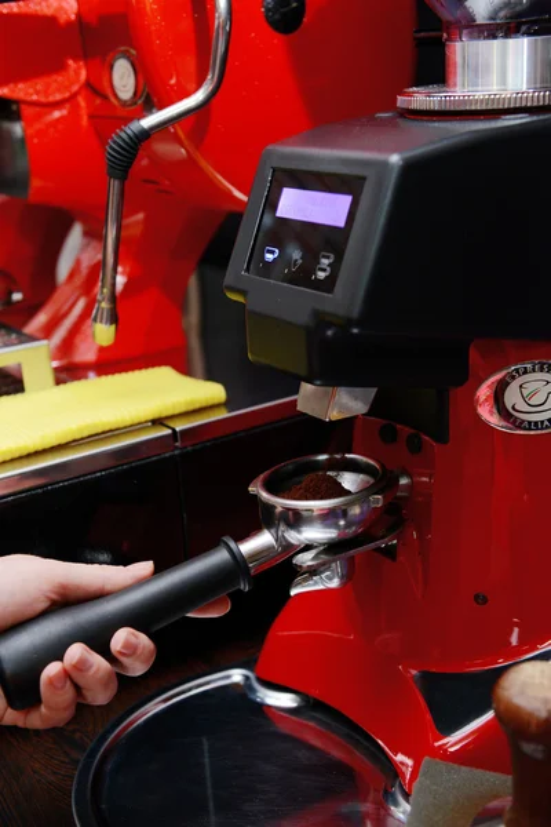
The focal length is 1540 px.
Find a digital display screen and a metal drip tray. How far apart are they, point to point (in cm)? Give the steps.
Digital display screen: at (305, 228), depth: about 79.1 cm
Metal drip tray: at (233, 762), depth: about 95.8 cm
Difference across the image: about 31.6 cm
Depth difference = 95.8 - 79.1 = 16.7 cm
Distance = sqrt(difference across the image^2 + depth difference^2) = sqrt(31.6^2 + 16.7^2) = 35.7 cm
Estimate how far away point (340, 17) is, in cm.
101.2
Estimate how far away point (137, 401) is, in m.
1.132
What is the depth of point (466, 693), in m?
0.908
